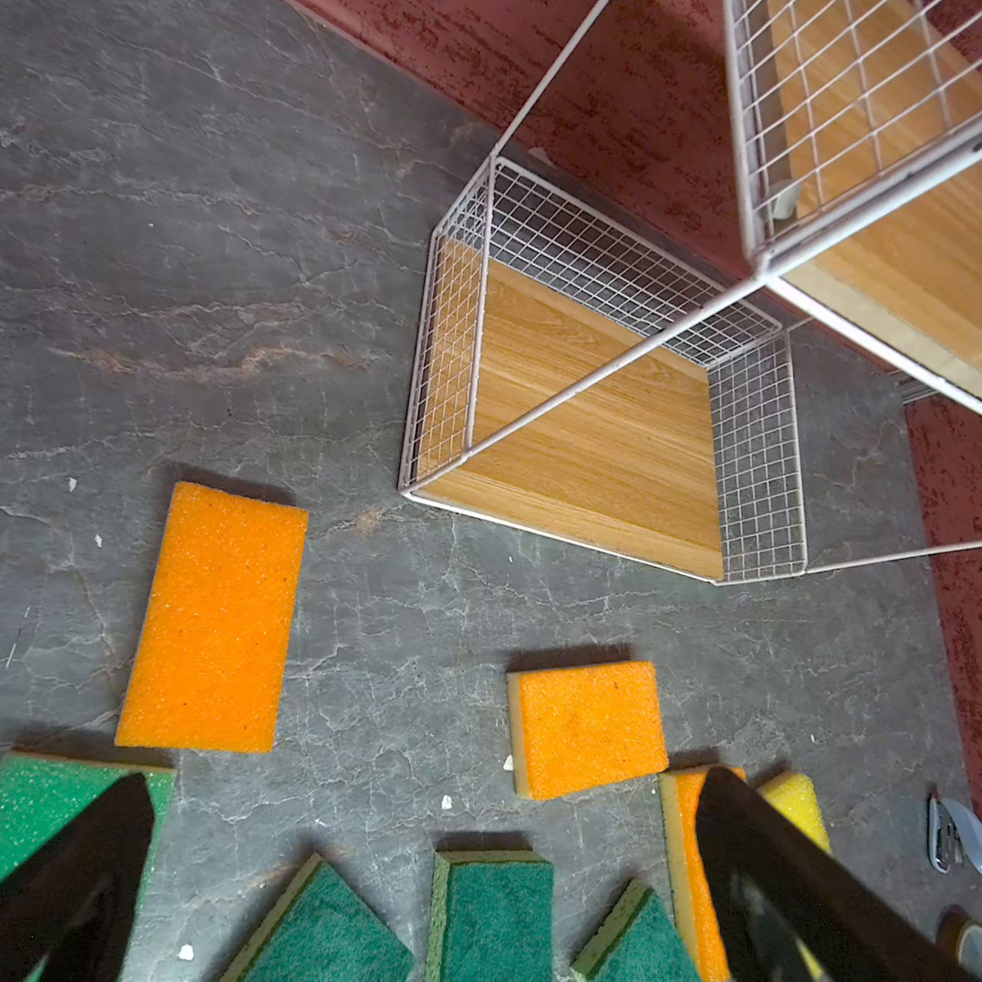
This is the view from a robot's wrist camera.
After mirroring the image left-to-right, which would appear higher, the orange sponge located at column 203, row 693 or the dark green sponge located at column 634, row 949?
the orange sponge

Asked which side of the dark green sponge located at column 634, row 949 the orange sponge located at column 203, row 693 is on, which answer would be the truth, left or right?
left

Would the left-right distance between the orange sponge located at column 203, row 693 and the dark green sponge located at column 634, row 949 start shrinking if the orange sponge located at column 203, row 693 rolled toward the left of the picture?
no

